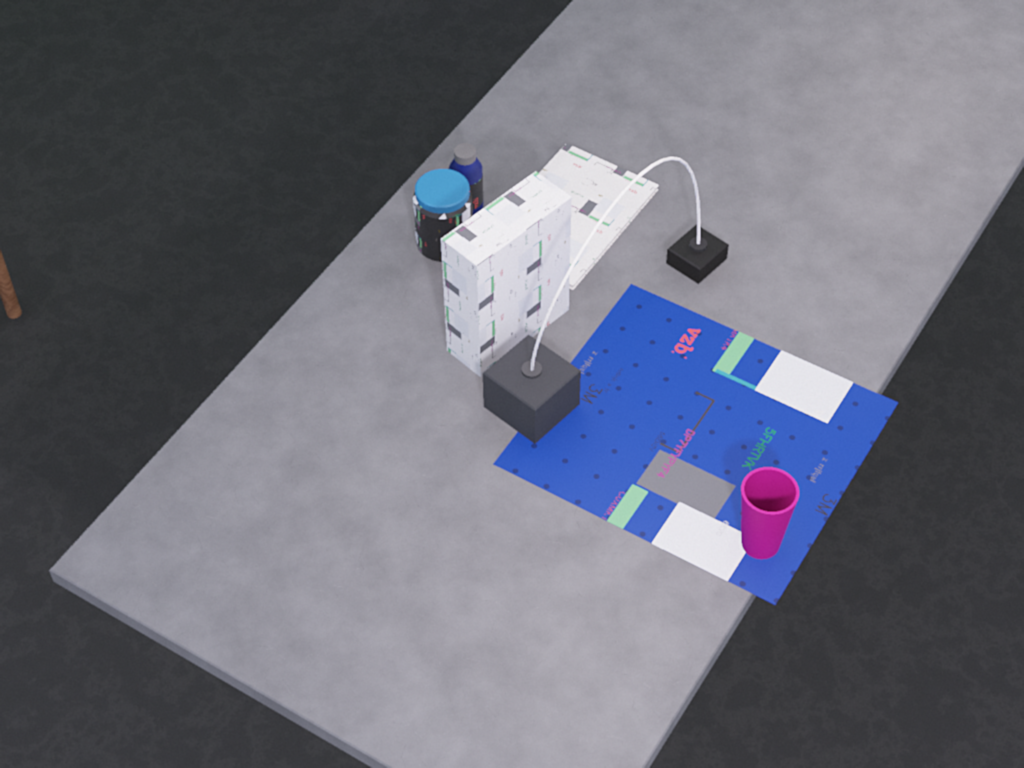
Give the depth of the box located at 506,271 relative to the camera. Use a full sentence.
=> Measured from the camera, the box located at 506,271 is 2.21 m away.
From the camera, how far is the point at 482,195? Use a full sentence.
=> The scene depth at the point at 482,195 is 2.49 m.
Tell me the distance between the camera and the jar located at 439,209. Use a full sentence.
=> The depth of the jar located at 439,209 is 2.36 m.
